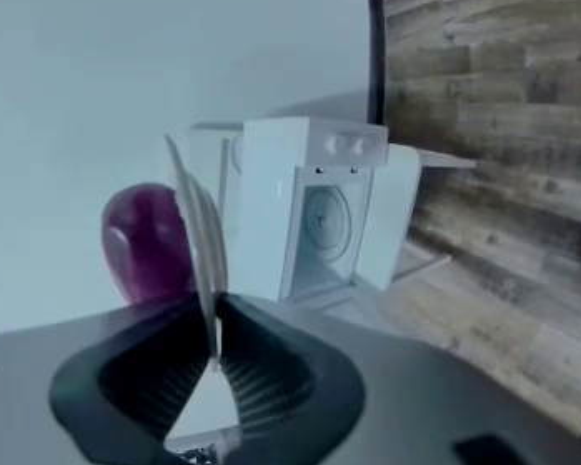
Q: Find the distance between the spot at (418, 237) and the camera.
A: It's roughly 40.2 in from the lens.
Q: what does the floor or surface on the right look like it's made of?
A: it looks like wood planks, or something printed to look like them.
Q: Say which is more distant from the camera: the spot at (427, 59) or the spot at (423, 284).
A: Farther: the spot at (423, 284)
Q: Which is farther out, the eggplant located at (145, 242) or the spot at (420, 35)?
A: The spot at (420, 35) is further away.
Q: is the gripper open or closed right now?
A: mostly closed, with the tips together
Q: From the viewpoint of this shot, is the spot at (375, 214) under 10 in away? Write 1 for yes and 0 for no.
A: 0
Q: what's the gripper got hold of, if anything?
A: a thin, pale whitish object
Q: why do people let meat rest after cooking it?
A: resting helps the meat hold on to its juices when you cut it.
